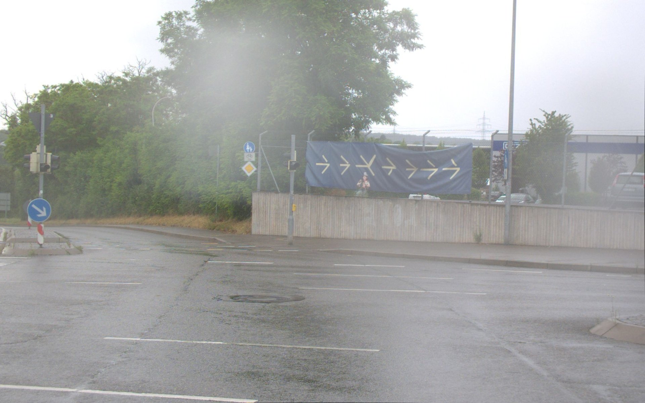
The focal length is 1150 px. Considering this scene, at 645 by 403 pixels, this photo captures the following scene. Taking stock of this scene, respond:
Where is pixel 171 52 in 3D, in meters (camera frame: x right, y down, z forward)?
(-7.85, -7.59, 60.51)

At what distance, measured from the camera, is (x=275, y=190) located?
130 ft

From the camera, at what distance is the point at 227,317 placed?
14.3 m

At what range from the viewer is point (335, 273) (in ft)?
73.6

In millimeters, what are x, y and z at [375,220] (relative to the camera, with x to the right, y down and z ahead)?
(1750, 731, 36347)

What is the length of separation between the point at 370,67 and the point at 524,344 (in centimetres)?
2937

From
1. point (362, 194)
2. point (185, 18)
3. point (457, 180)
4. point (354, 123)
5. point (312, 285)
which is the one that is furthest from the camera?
point (185, 18)

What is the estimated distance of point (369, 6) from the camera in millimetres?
42179

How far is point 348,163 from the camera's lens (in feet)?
123

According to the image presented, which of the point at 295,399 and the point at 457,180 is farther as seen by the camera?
the point at 457,180

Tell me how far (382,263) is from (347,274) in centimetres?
344

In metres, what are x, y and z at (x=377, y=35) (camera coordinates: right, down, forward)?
(2.03, -5.77, 41.22)

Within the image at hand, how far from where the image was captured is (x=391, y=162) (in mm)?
36051

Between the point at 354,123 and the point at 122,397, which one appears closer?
the point at 122,397

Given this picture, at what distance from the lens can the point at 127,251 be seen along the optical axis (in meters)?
29.6

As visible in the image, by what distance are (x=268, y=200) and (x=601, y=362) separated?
2946 cm

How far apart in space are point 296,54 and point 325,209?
23.9ft

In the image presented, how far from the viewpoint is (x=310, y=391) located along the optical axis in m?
9.04

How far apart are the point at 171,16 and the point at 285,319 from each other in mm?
39760

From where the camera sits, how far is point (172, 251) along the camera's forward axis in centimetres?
2988

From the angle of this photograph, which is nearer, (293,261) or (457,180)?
(293,261)

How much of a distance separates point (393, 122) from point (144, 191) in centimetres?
3317

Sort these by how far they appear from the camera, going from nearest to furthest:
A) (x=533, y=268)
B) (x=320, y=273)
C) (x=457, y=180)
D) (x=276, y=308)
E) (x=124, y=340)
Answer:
(x=124, y=340), (x=276, y=308), (x=320, y=273), (x=533, y=268), (x=457, y=180)
